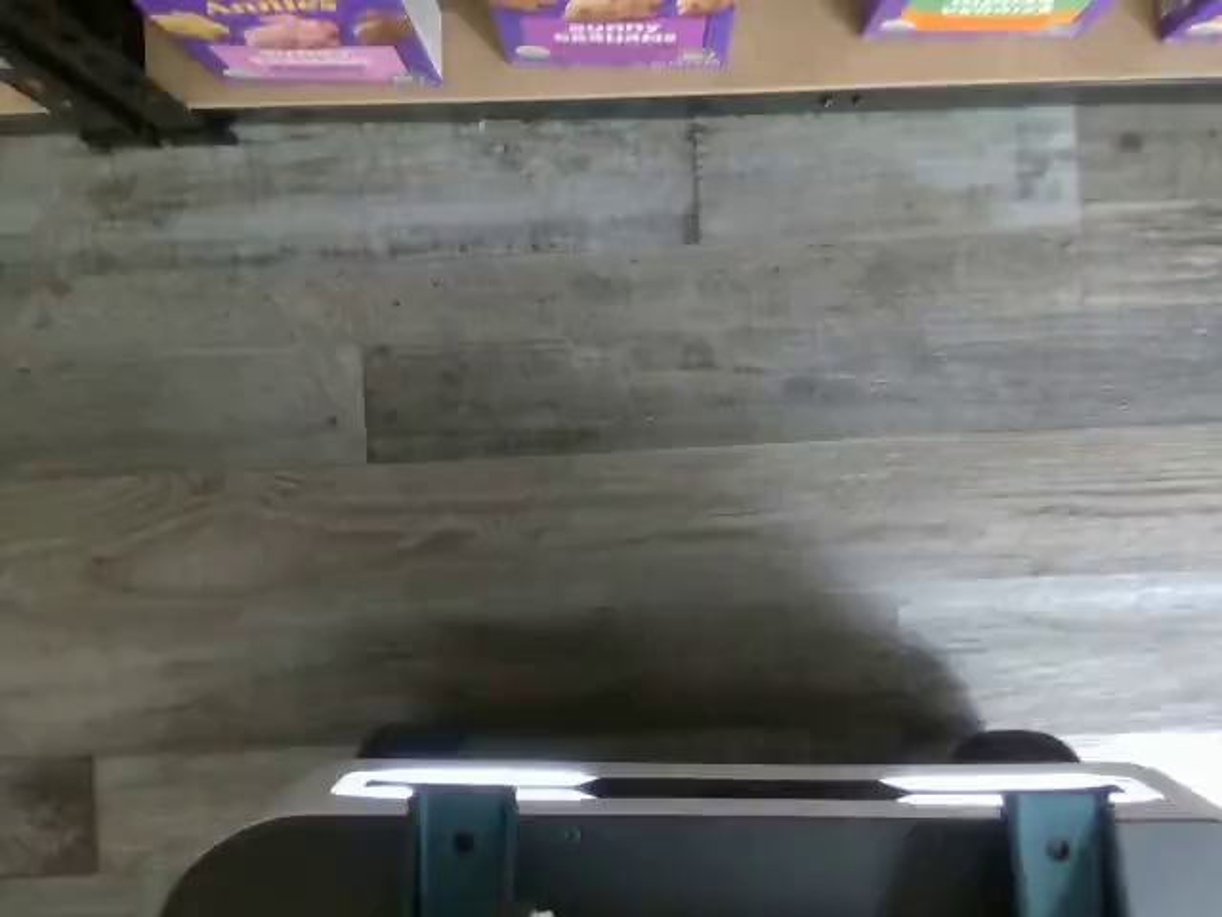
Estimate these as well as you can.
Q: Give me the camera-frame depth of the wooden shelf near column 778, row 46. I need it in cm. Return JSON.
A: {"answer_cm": 73.6}
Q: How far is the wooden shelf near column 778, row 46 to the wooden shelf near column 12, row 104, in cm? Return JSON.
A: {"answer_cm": 49.5}
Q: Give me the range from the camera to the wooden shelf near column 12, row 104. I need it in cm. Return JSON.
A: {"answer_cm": 74.8}
